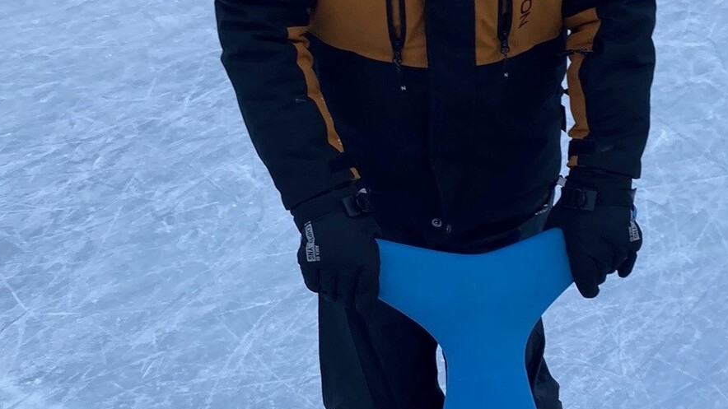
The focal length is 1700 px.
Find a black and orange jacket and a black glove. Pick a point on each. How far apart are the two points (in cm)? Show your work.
Black and orange jacket: pixel (438, 3), depth ≈ 179.4 cm
Black glove: pixel (596, 225), depth ≈ 178.2 cm
Difference across the image ≈ 28.8 cm
Depth difference = 179.4 - 178.2 = 1.2 cm
Distance = sqrt(difference across the image^2 + depth difference^2) = sqrt(28.8^2 + 1.2^2) = 28.8 cm
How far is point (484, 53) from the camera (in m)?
1.84
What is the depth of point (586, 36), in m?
1.91
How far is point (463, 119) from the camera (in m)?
1.88
